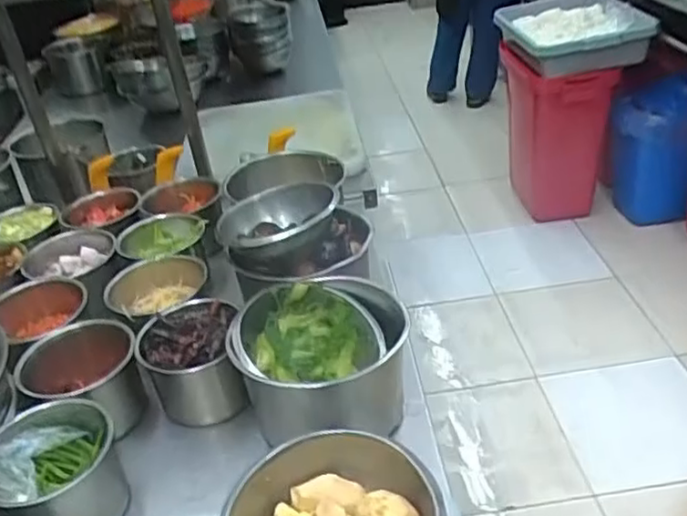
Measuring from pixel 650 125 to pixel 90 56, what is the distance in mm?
1784

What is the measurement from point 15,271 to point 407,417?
54.3 cm

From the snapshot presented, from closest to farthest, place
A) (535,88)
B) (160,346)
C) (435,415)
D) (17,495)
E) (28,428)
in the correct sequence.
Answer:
1. (17,495)
2. (28,428)
3. (160,346)
4. (435,415)
5. (535,88)

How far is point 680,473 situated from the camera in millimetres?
1627

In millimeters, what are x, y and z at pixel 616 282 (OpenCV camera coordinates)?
(831, 74, 2085)

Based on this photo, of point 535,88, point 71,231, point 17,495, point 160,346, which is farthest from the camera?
point 535,88

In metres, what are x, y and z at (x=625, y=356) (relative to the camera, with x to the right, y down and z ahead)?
(0.756, 0.265, 1.835)

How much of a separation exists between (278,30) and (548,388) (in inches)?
44.11

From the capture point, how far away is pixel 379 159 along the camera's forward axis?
8.899 feet

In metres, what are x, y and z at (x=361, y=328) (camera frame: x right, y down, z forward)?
(0.019, 0.075, 0.728)

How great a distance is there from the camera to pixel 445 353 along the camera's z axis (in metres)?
1.888

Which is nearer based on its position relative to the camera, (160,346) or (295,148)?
(160,346)

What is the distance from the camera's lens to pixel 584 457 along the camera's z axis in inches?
64.15

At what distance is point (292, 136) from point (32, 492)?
62.1 centimetres

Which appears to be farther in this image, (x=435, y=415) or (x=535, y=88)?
(x=535, y=88)

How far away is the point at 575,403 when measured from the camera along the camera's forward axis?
1.696 metres

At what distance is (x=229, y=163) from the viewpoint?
3.814 feet

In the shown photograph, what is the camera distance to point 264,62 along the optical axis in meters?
1.782

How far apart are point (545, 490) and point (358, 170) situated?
92.2 centimetres

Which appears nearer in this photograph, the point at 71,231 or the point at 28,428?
the point at 28,428

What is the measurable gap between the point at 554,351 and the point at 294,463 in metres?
1.456

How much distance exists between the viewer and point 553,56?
90.27 inches

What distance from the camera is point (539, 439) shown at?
1653mm
